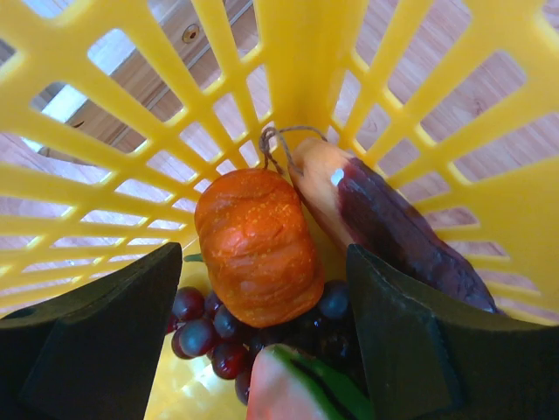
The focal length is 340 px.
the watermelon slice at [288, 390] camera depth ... 13.3 cm.
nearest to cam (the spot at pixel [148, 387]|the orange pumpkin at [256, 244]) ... The spot at pixel [148, 387].
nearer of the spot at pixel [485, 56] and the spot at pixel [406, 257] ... The spot at pixel [485, 56].
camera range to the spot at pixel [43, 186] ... 8.9 cm.
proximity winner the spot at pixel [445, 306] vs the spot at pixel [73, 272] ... The spot at pixel [445, 306].
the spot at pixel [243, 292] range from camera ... 14.4 cm.
